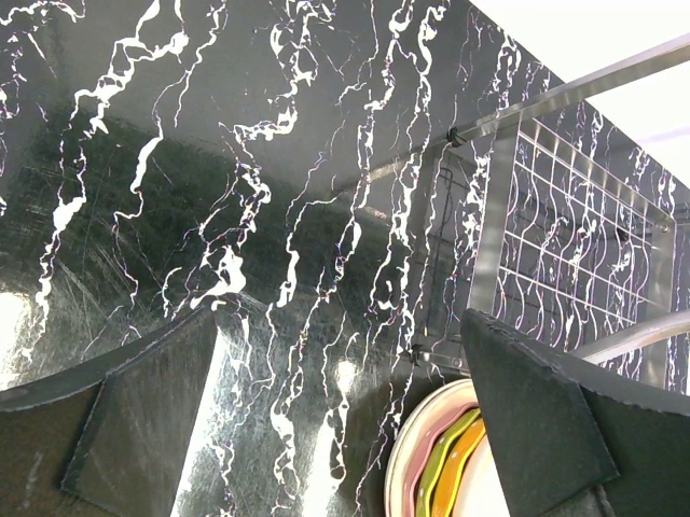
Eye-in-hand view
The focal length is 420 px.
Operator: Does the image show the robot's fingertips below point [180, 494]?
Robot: No.
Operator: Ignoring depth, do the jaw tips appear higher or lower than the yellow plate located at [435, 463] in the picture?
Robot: Higher.
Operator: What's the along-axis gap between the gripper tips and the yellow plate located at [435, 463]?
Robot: Around 2.6 cm.
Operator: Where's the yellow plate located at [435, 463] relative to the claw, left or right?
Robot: Right.
